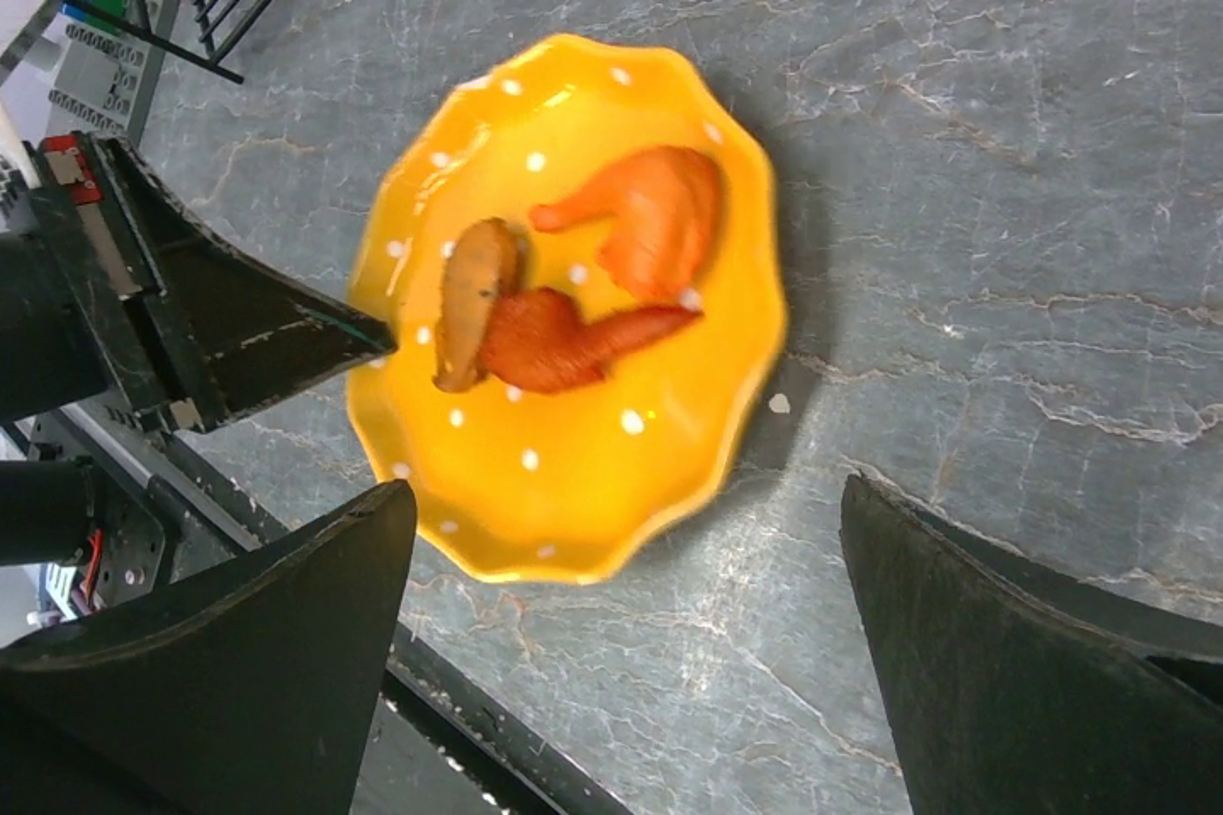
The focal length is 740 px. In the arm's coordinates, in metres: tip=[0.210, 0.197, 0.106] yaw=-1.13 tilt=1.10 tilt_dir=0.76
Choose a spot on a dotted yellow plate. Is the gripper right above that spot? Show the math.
Dotted yellow plate: pixel (552, 476)
Spot straight below the gripper: (790, 494)
Offset right in the image ≈ -0.087 m
Offset up in the image ≈ 0.008 m
Image right, in the arm's axes = (cos(yaw), sin(yaw)) = (cos(-1.13), sin(-1.13)) = (0.427, -0.904)
Image up, in the arm's axes = (-sin(yaw), cos(yaw)) = (0.904, 0.427)
Move = offset right × image right + offset up × image up = -0.087 × (0.427, -0.904) + 0.008 × (0.904, 0.427) = (-0.030, 0.082) m
New position = tip + move = (0.210, 0.197) + (-0.030, 0.082) = (0.180, 0.279) m
Length of the move = √((-0.030)² + 0.082²) = 0.087 m
Lined up (within 0.02 m)? 0.087 ≥ 0.02, so no
